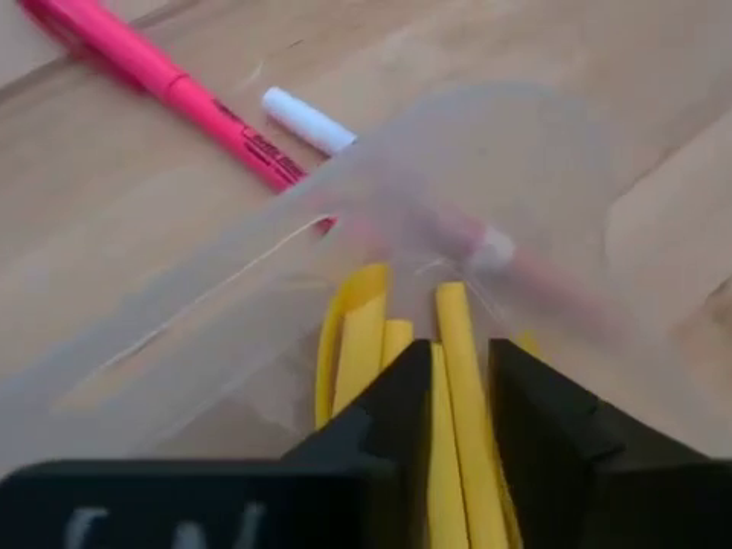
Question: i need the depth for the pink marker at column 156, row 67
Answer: around 15.7 cm

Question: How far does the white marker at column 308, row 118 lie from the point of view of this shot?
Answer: around 15.8 cm

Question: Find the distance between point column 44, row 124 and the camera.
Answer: around 15.8 cm

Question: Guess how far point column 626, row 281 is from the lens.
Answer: around 16.1 cm

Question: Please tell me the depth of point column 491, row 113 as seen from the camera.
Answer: around 16.7 cm

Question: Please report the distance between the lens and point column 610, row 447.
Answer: around 5.8 cm

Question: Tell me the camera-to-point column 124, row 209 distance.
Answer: around 15.5 cm

